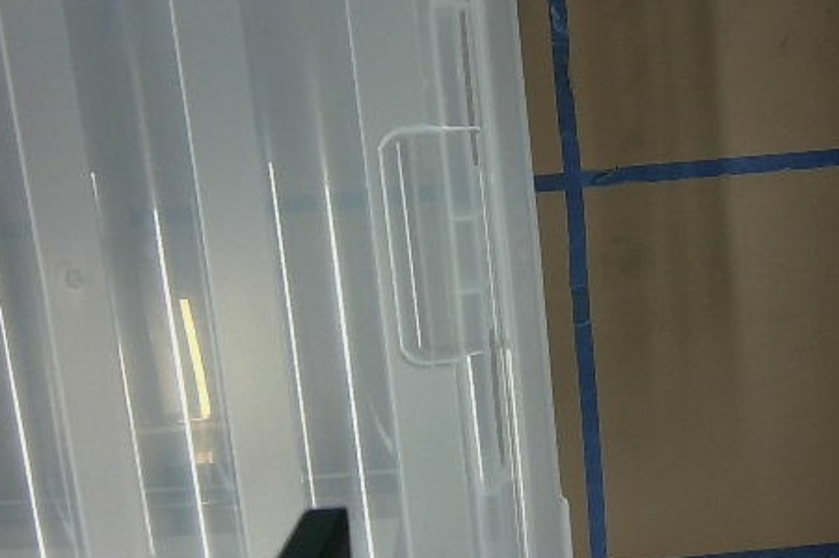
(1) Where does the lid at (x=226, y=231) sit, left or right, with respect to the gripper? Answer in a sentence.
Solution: Relative to the end effector, the lid at (x=226, y=231) falls on the left.
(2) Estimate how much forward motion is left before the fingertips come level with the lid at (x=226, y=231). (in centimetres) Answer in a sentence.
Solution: Depth-wise, along the approach, the lid at (x=226, y=231) lies in front of the fingers by 30.2 cm.
